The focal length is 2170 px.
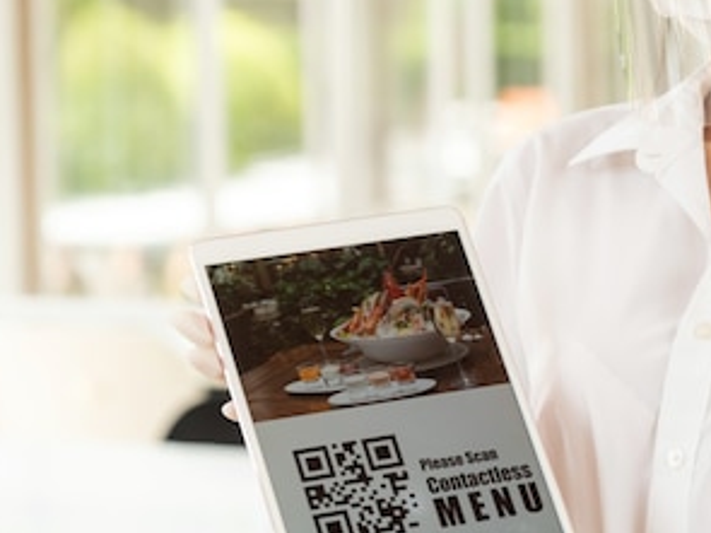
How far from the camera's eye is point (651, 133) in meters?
1.32

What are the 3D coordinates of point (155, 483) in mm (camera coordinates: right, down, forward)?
(-238, 259, 2618)

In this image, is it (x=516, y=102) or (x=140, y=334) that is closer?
(x=140, y=334)

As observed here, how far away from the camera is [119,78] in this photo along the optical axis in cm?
505

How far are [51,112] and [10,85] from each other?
126 mm

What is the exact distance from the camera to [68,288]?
492 centimetres

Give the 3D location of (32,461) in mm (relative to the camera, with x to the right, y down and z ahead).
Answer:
(-405, 244, 2758)

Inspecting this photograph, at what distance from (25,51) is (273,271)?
3.74 metres

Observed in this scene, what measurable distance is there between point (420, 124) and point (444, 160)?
0.56 feet

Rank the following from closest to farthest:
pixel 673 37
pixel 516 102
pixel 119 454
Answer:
pixel 673 37
pixel 119 454
pixel 516 102

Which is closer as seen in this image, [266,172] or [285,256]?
[285,256]

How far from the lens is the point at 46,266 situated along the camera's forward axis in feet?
16.3

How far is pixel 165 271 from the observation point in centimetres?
479

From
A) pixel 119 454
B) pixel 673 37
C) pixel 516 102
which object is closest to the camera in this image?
pixel 673 37

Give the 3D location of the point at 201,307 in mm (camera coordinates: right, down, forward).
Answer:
(-96, 25, 1356)

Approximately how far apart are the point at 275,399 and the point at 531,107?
17.3 feet

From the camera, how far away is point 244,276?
1297 millimetres

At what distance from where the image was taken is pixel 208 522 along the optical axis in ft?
8.00

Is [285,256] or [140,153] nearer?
[285,256]

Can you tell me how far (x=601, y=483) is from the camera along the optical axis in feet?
4.29

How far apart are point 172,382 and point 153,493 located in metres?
0.83

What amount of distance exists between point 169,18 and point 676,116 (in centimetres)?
386

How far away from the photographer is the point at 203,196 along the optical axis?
337 centimetres
